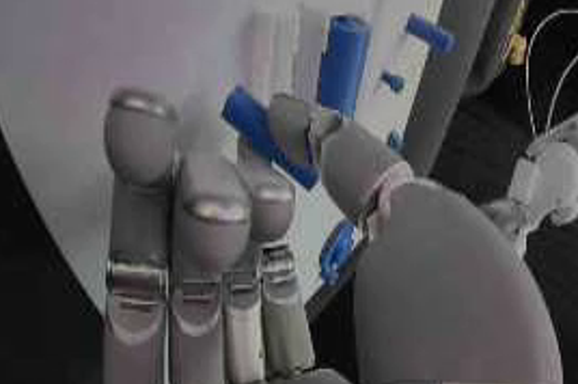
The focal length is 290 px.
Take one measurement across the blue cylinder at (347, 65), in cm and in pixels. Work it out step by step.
Real size ~ 2.6 cm
Edges: (321, 59), (363, 69)
Apparent size = sqrt((363 - 321)**2 + (69 - 59)**2) = 43 px
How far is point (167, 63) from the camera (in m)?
0.11
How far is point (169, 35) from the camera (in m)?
0.10
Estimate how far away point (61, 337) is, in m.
0.12
